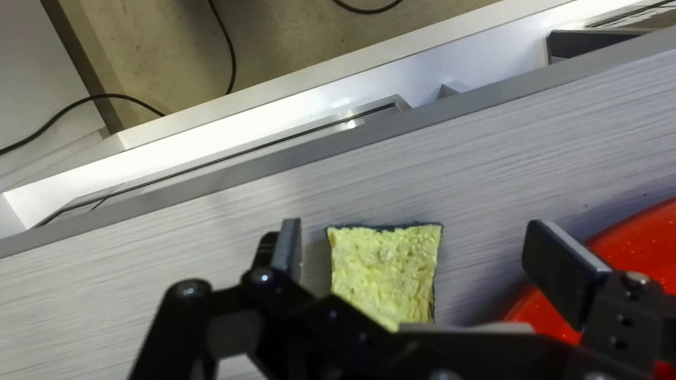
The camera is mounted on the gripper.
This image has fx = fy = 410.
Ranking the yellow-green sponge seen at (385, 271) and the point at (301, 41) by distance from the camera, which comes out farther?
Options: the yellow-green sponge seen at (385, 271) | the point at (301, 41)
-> the point at (301, 41)
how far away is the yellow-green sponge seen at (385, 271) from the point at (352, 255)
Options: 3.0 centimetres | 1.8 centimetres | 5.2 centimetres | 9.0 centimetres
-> 1.8 centimetres
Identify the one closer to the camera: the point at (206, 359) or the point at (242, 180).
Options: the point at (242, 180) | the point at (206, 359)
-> the point at (206, 359)
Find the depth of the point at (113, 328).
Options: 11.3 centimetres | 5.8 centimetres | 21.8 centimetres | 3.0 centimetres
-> 21.8 centimetres
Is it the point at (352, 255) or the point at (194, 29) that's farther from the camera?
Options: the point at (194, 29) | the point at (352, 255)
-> the point at (194, 29)
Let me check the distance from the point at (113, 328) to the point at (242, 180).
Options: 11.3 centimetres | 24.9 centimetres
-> 11.3 centimetres
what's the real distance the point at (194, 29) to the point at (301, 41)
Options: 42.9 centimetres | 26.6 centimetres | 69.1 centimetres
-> 26.6 centimetres
